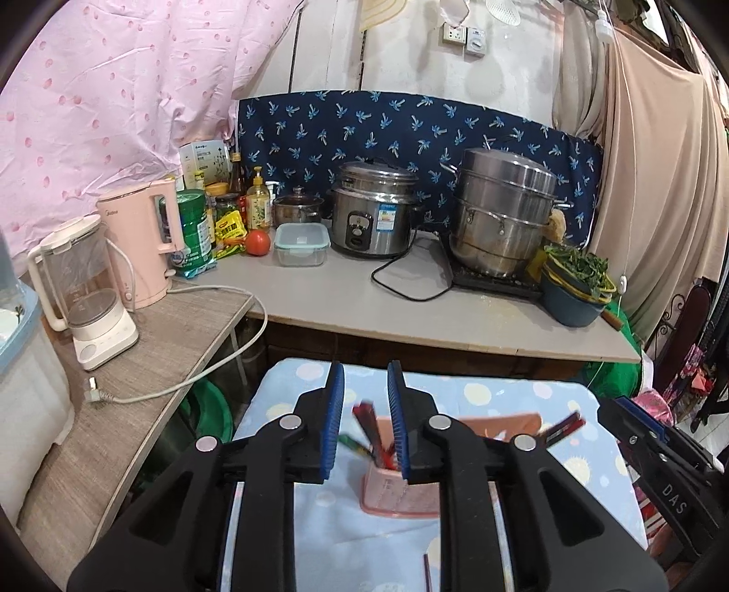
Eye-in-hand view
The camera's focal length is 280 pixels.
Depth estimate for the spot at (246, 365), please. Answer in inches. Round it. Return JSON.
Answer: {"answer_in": 28}
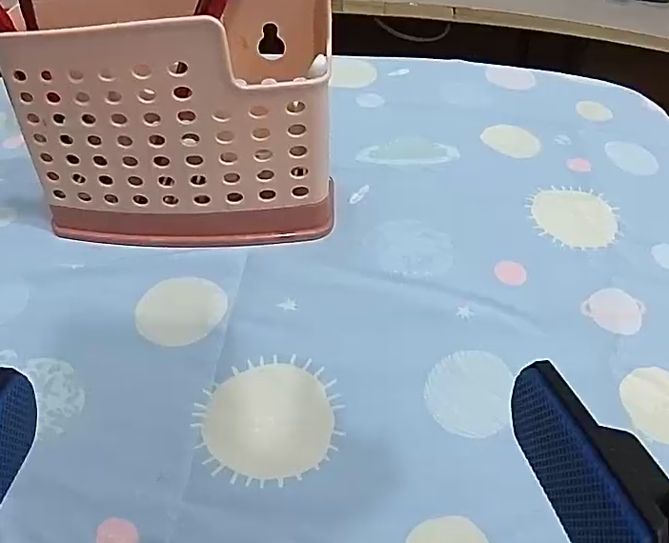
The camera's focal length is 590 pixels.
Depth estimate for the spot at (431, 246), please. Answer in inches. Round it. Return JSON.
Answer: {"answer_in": 14}
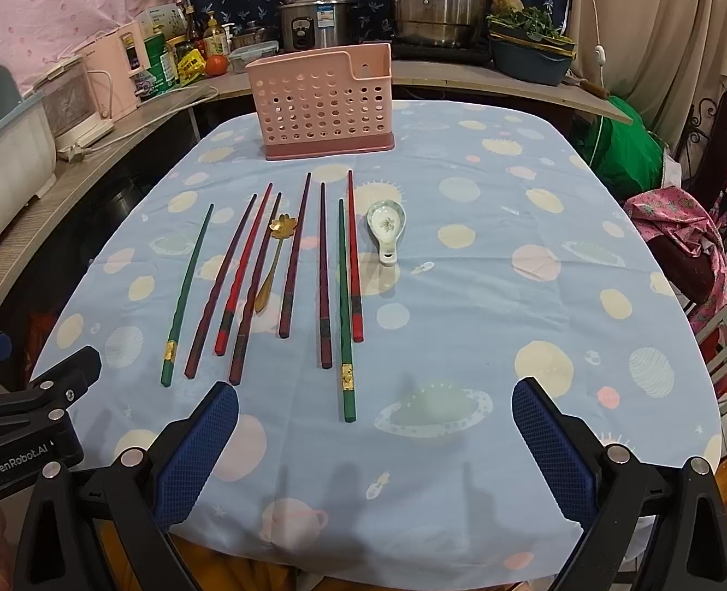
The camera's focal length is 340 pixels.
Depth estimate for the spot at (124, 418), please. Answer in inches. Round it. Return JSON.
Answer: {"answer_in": 8}
